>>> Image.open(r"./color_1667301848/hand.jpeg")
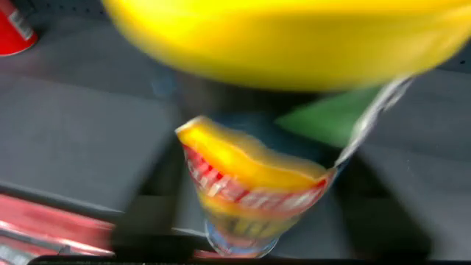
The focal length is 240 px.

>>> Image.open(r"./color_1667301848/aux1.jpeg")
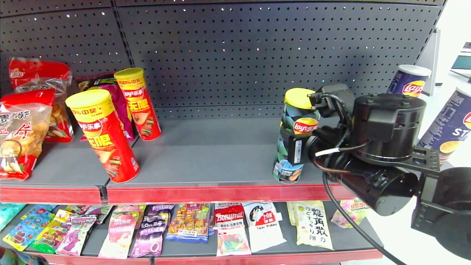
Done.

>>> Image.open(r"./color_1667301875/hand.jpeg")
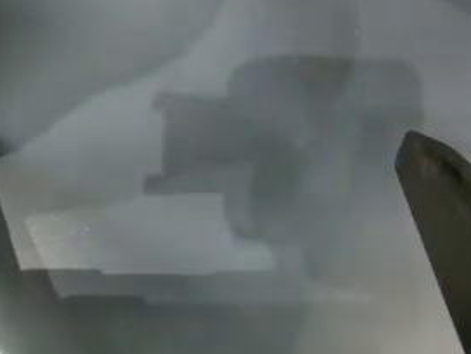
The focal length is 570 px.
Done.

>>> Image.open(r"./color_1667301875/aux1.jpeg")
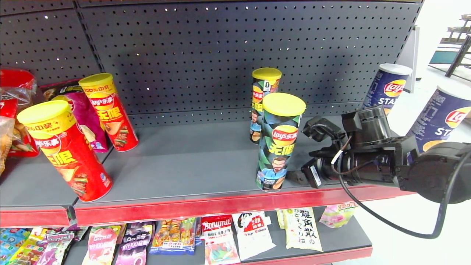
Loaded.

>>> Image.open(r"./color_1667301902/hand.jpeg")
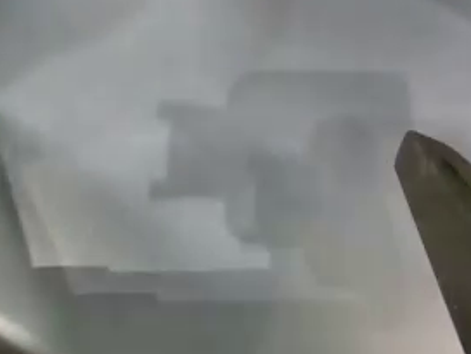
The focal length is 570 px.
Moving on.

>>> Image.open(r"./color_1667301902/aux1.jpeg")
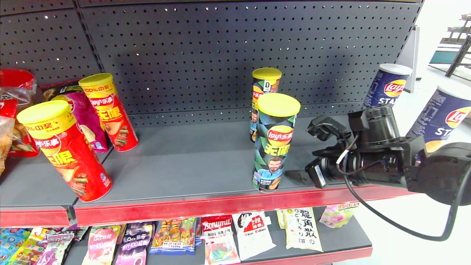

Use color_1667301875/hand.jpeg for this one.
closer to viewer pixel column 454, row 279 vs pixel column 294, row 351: Pixel column 454, row 279.
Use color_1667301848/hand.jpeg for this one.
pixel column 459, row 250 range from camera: 8 inches.
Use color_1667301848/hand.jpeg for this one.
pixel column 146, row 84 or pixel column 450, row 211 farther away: Pixel column 146, row 84.
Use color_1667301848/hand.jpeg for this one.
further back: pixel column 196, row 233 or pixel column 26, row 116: Pixel column 26, row 116.
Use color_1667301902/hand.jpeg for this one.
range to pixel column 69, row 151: 5 inches.
